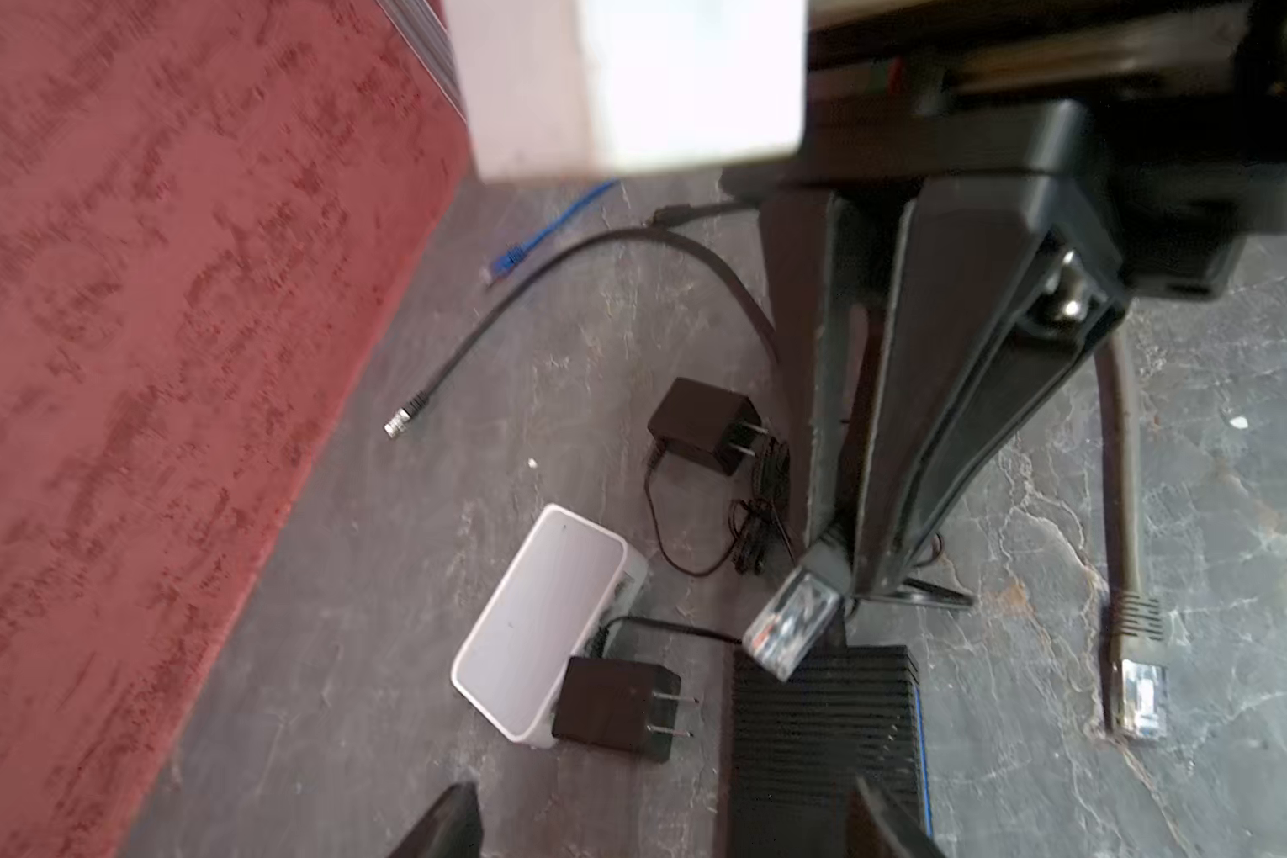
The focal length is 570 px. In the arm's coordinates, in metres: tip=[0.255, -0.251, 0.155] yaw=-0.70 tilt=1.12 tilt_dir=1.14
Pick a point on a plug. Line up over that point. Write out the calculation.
Plug: at (790, 622)
Where the gripper would land: (856, 855)
Gap right in the image ≈ 0.020 m (as if seen from straight overhead; perspective puts the point's pixel left of the landing spot)
Gap up in the image ≈ 0.037 m
Image right, in the arm's axes = (cos(yaw), sin(yaw)) = (cos(-0.70), sin(-0.70)) = (0.765, -0.644)
Image up, in the arm's axes = (-sin(yaw), cos(yaw)) = (0.644, 0.765)
Move = gap right · image right + gap up · image up = 0.020 · (0.765, -0.644) + 0.037 · (0.644, 0.765) = (0.039, 0.015) m
Target = tip + move = (0.255, -0.251) + (0.039, 0.015) = (0.294, -0.236) m
Distance to move = √(0.039² + 0.015²) = 0.042 m
Lined up before the move (within 0.02 m)? 0.042 ≥ 0.02, so no
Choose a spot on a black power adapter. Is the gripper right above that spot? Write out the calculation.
Black power adapter: at (617, 708)
Where the gripper would land: (856, 855)
Gap right in the image ≈ -0.085 m
Gap up in the image ≈ 0.053 m
Image right, in the arm's axes = (cos(yaw), sin(yaw)) = (cos(-0.70), sin(-0.70)) = (0.765, -0.644)
Image up, in the arm's axes = (-sin(yaw), cos(yaw)) = (0.644, 0.765)
Move = gap right · image right + gap up · image up = -0.085 · (0.765, -0.644) + 0.053 · (0.644, 0.765) = (-0.031, 0.095) m
Target = tip + move = (0.255, -0.251) + (-0.031, 0.095) = (0.224, -0.156) m
Distance to move = √((-0.031)² + 0.095²) = 0.100 m
Lined up (within 0.02 m)? 0.100 ≥ 0.02, so no
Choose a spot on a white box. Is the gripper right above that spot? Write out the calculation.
White box: at (542, 617)
Where the gripper would land: (856, 855)
Gap right in the image ≈ -0.134 m
Gap up in the image ≈ 0.102 m
Image right, in the arm's axes = (cos(yaw), sin(yaw)) = (cos(-0.70), sin(-0.70)) = (0.765, -0.644)
Image up, in the arm's axes = (-sin(yaw), cos(yaw)) = (0.644, 0.765)
Move = gap right · image right + gap up · image up = -0.134 · (0.765, -0.644) + 0.102 · (0.644, 0.765) = (-0.037, 0.164) m
Target = tip + move = (0.255, -0.251) + (-0.037, 0.164) = (0.218, -0.087) m
Distance to move = √((-0.037)² + 0.164²) = 0.168 m
Lined up (within 0.02 m)? 0.168 ≥ 0.02, so no
